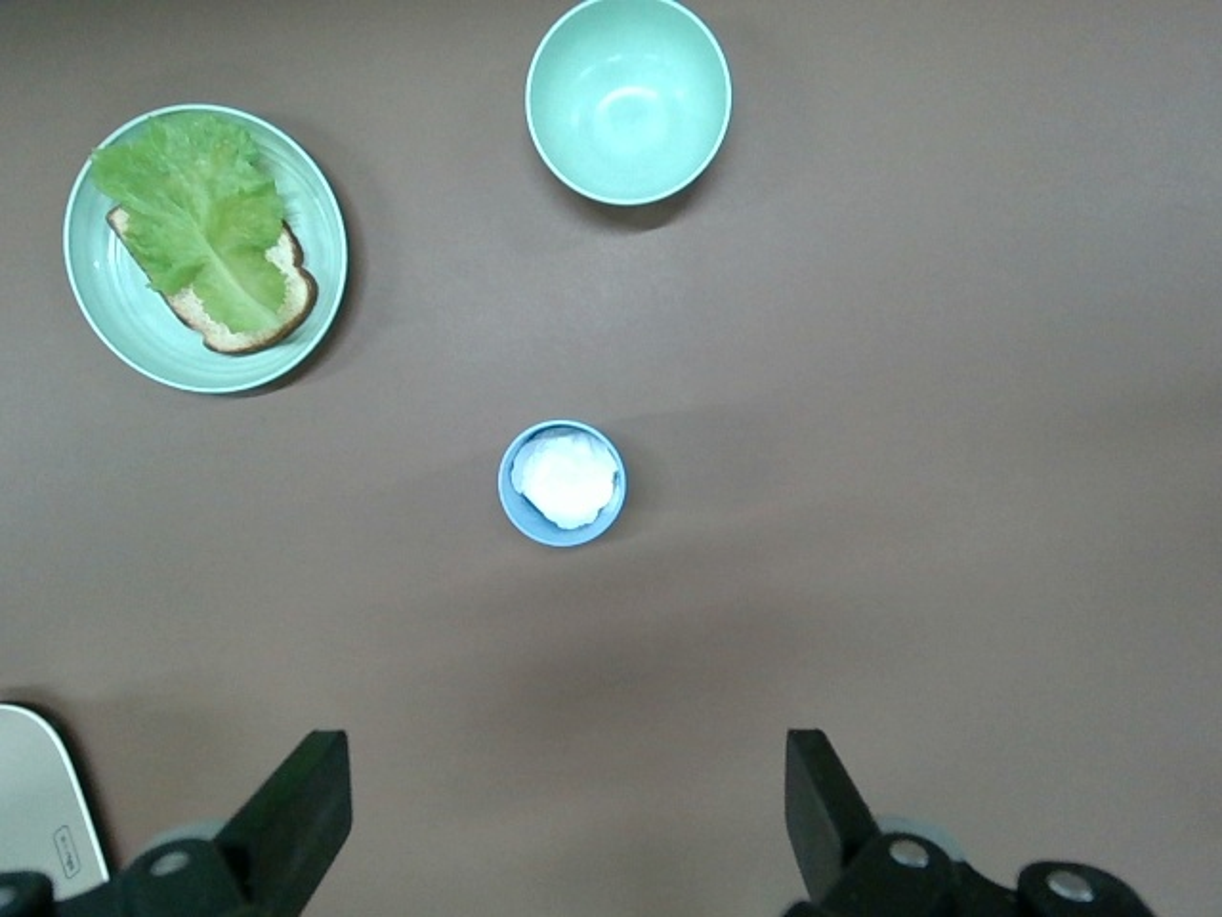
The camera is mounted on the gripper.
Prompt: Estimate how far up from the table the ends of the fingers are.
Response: 39.6 cm

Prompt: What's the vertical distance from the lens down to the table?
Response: 55.3 cm

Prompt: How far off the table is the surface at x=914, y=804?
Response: 0.0 cm

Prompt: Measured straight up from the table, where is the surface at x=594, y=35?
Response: 3.1 cm

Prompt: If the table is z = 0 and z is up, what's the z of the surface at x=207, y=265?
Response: 3.5 cm

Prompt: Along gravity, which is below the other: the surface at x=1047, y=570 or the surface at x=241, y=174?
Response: The surface at x=1047, y=570

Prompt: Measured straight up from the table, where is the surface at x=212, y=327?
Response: 2.3 cm

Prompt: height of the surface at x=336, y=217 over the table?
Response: 1.9 cm

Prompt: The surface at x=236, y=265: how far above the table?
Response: 3.3 cm

